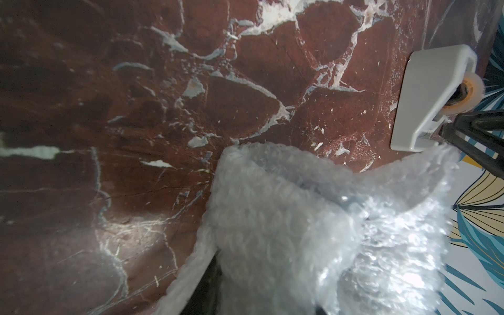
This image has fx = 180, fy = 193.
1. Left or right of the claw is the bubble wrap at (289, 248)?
Right
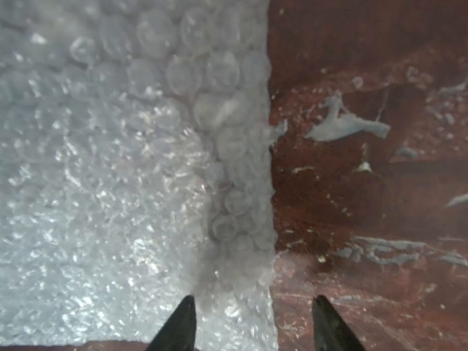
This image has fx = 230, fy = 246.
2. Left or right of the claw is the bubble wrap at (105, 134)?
Left
